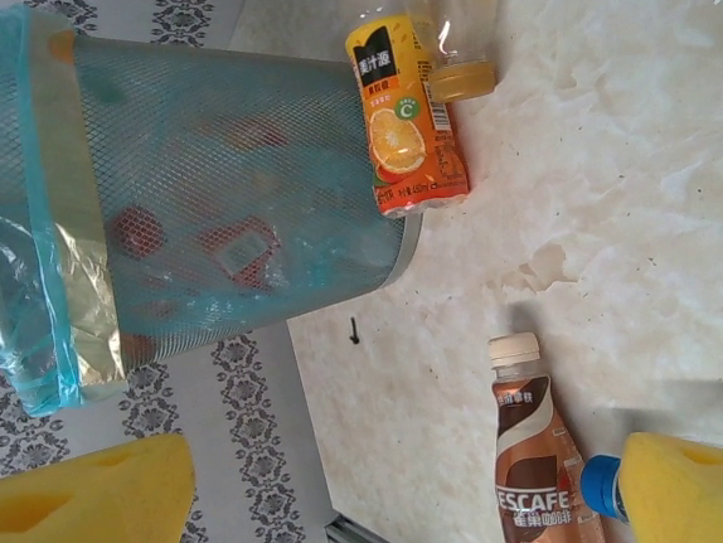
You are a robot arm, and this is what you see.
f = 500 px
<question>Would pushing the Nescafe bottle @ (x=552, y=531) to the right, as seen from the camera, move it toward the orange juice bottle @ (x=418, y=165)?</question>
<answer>no</answer>
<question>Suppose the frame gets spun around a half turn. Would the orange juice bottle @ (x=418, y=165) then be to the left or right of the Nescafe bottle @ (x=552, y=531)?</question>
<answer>right</answer>
